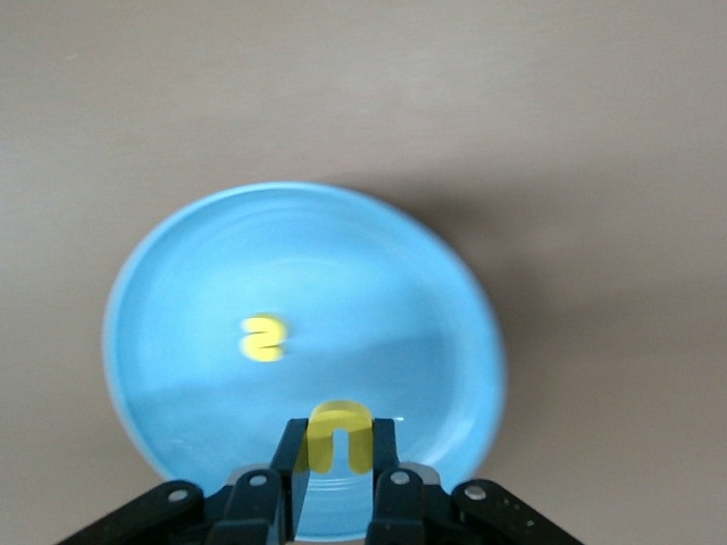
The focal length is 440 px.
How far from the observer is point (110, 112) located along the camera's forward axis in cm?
21.3

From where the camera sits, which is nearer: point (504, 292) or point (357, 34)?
point (357, 34)

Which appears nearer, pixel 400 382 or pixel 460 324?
pixel 460 324

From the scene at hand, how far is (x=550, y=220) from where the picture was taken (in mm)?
209

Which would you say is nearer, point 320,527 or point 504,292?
point 504,292

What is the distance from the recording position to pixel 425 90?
19.8 centimetres

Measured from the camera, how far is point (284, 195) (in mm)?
197

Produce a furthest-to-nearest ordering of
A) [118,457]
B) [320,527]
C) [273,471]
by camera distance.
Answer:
[118,457], [320,527], [273,471]

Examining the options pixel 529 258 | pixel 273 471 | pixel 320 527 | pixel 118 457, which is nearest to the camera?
pixel 273 471

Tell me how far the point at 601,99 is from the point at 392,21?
98 millimetres

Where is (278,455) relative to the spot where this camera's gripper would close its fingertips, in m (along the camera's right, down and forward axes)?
(-0.016, -0.008, -0.031)

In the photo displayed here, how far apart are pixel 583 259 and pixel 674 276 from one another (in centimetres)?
4.4

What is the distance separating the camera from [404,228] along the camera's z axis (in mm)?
194

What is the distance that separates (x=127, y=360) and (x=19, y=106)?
0.450 feet

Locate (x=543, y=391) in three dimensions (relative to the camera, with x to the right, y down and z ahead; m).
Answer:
(0.094, 0.061, 0.234)

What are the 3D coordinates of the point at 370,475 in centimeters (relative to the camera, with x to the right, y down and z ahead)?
(0.2, 10.9, 24.2)

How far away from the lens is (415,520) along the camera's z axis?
0.09 m

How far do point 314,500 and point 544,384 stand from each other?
0.14 meters

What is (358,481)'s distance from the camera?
245mm

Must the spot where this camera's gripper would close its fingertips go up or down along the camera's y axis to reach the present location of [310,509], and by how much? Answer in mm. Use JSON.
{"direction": "down", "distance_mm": 69}

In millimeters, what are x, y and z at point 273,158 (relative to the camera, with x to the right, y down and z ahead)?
(-45, -58, 213)

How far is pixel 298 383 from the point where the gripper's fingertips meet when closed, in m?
0.08

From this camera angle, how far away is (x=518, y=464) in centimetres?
24.8

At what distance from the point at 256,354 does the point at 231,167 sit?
0.315 feet

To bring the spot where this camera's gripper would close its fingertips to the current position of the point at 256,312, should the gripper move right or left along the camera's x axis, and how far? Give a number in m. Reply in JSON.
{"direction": "left", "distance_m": 0.047}

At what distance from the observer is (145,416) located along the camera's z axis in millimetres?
237

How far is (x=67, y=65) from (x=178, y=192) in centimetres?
7.7
